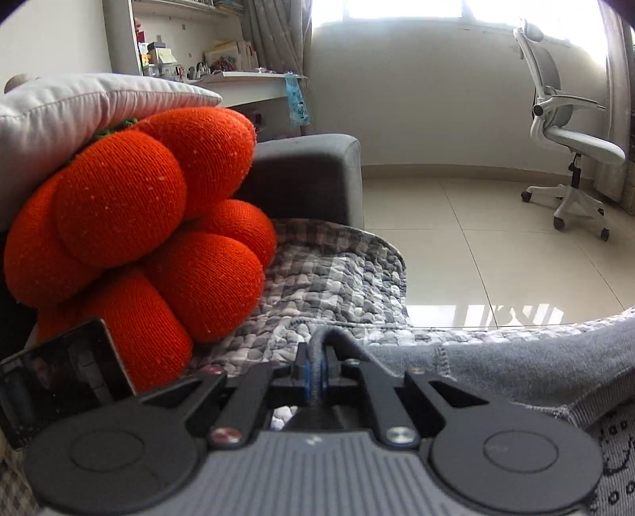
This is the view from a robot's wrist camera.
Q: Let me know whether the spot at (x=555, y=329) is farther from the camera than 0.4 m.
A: no
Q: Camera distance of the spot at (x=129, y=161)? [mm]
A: 187 mm
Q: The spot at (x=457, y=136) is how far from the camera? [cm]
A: 157.6 cm
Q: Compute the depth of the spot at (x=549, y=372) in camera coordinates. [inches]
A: 7.3 in
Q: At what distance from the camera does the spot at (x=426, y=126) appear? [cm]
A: 159.7 cm
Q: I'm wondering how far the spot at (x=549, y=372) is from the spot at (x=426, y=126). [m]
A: 1.829 m
